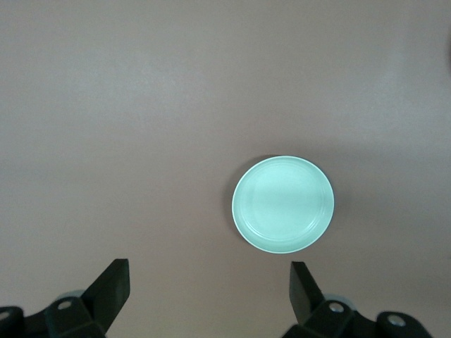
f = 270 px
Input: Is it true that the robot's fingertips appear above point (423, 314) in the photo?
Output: yes
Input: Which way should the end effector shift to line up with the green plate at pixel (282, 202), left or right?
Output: right
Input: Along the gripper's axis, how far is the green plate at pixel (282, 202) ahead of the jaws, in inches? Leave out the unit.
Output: 15.3
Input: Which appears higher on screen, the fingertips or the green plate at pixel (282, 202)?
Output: the green plate at pixel (282, 202)
